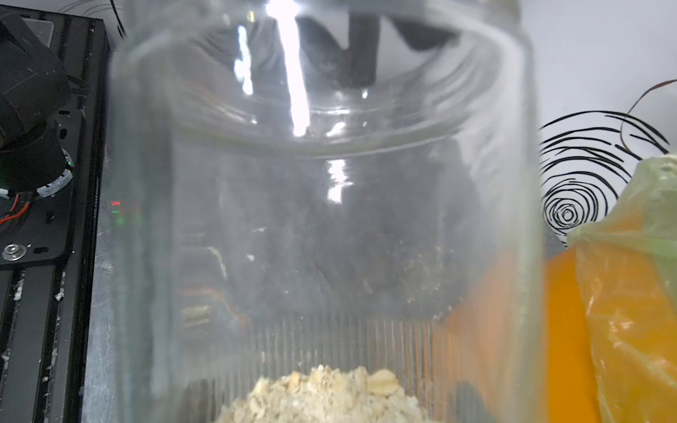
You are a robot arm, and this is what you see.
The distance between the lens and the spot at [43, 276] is 27.6 centimeters.
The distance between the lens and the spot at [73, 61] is 43.1 centimeters.
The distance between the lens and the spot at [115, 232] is 32.0 centimeters.
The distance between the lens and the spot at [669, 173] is 19.2 centimeters.
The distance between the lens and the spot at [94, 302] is 28.0 centimeters.
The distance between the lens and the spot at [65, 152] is 33.6 centimeters.
